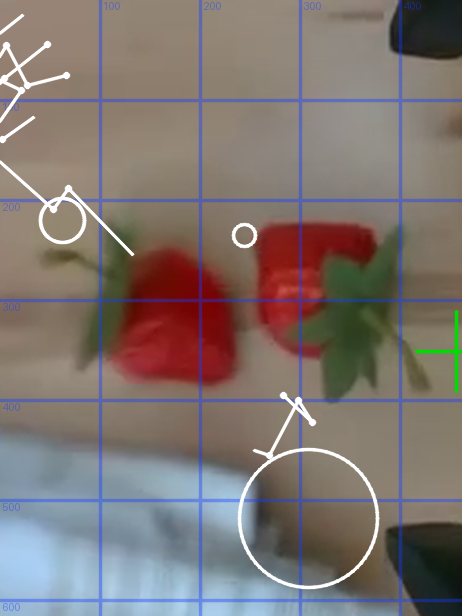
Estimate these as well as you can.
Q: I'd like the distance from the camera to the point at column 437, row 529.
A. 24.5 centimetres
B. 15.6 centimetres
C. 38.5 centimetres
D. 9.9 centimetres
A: D. 9.9 centimetres
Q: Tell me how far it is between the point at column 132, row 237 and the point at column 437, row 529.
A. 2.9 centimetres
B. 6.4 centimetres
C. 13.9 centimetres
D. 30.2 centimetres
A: C. 13.9 centimetres
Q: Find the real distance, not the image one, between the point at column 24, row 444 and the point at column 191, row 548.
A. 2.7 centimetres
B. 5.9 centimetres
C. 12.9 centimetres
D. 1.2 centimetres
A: B. 5.9 centimetres
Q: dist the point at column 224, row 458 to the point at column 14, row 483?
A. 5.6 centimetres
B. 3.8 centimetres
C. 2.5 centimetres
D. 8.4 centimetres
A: A. 5.6 centimetres
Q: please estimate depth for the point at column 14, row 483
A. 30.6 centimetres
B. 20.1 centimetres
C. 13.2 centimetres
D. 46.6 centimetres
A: B. 20.1 centimetres
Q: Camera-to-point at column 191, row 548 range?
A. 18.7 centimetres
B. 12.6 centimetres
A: A. 18.7 centimetres
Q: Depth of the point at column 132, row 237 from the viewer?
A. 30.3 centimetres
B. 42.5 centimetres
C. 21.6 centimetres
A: C. 21.6 centimetres
